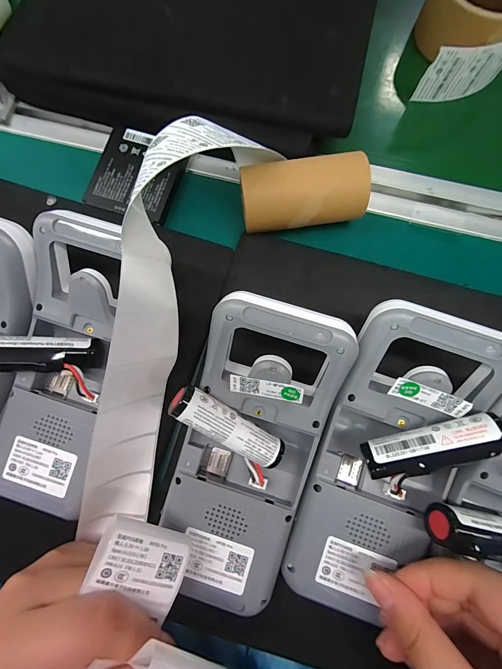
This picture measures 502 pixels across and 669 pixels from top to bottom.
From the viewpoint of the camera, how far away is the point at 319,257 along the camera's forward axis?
216 millimetres

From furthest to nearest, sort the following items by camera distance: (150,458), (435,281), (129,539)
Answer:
(435,281)
(150,458)
(129,539)

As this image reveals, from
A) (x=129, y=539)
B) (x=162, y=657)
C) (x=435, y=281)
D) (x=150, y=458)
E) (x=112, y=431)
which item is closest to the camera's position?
(x=162, y=657)

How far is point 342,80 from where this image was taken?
0.207m

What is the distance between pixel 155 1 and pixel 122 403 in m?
0.290

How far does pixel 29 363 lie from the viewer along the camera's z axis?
16.8 cm

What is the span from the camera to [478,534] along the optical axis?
0.463 feet

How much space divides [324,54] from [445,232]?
0.506 ft

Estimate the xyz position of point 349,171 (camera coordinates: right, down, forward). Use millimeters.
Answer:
(62, -104, 191)

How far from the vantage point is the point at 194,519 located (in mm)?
166

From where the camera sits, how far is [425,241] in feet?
0.737

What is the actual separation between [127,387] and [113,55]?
0.754 ft

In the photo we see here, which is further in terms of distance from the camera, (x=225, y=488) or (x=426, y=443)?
(x=225, y=488)

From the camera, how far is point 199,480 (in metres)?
0.169

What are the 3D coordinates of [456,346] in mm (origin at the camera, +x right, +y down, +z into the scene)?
(100, 6, 146)

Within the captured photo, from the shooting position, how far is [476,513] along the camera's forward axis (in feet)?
0.496

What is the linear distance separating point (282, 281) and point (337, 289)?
3.8 centimetres

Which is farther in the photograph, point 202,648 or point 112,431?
point 202,648

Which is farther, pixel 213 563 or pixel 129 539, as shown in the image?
pixel 213 563

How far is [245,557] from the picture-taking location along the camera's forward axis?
0.164 m

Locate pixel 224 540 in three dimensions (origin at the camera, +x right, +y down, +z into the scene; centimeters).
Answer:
(-1.5, 11.3, 16.5)

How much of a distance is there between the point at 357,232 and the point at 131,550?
239 mm

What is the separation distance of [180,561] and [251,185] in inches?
8.42
